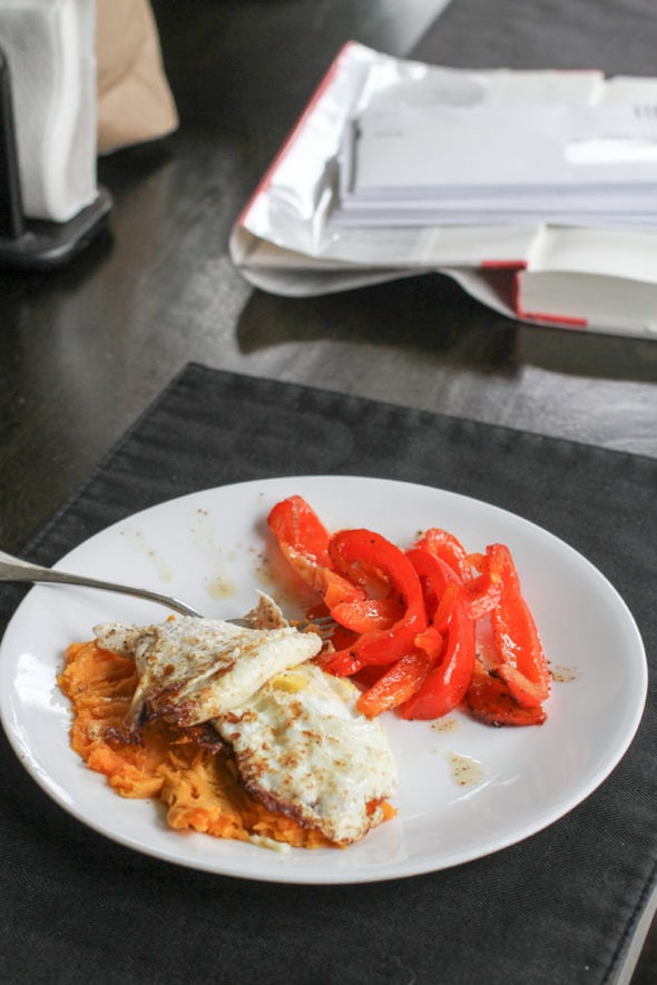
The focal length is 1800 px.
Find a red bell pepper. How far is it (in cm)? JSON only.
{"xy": [517, 637], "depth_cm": 75.3}
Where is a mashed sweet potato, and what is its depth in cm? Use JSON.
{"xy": [163, 756], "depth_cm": 69.0}
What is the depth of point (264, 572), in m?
0.807
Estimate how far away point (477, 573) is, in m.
0.790
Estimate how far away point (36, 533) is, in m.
0.872
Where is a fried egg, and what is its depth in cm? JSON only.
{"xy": [265, 712], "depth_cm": 68.2}
